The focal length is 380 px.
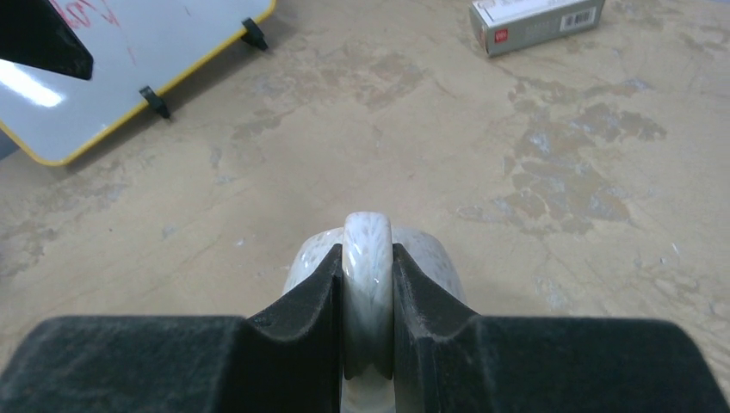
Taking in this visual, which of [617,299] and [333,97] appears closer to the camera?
[617,299]

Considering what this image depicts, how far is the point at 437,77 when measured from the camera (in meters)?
0.382

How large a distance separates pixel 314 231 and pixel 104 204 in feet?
0.840

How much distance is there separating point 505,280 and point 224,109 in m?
0.369

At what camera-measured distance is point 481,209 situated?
281mm

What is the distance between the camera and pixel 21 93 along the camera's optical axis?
1.359 ft

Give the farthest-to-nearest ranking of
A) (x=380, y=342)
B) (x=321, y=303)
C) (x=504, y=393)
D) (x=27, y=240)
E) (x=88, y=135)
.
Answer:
(x=88, y=135) → (x=27, y=240) → (x=380, y=342) → (x=321, y=303) → (x=504, y=393)

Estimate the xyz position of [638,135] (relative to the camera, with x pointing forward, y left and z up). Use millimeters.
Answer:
(285, -205, 60)

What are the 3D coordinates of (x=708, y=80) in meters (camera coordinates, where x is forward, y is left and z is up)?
(0.299, -0.271, 0.107)

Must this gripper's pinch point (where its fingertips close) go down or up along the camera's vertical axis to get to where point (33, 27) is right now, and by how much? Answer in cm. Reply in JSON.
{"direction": "up", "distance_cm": 10.8}

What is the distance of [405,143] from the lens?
339 millimetres

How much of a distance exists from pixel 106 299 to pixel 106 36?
312 mm

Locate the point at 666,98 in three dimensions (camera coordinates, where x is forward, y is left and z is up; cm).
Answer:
(29.9, -23.8, 9.2)

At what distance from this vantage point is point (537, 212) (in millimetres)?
269

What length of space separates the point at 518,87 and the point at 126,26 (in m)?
0.447

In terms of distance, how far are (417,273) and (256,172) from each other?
0.290 meters

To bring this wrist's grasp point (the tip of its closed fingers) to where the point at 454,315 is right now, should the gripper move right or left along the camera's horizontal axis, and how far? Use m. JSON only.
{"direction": "right", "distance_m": 0.019}

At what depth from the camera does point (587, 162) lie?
0.282 meters

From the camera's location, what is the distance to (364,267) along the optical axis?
11.3 centimetres

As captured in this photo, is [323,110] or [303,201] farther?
[323,110]

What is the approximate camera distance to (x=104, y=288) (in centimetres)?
32.7

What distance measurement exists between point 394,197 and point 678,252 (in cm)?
19.3

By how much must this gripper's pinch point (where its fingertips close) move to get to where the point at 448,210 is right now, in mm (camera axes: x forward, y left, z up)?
(138, -60, 17)

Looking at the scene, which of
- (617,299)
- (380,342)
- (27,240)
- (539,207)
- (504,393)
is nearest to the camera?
(504,393)

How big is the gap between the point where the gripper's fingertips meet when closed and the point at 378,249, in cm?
3.3

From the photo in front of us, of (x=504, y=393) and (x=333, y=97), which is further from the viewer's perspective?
(x=333, y=97)

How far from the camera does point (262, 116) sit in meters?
0.415
